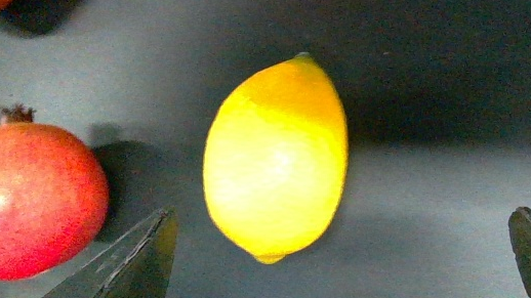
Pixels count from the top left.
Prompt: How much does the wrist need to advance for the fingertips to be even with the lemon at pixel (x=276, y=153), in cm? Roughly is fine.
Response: Looks like 6 centimetres.

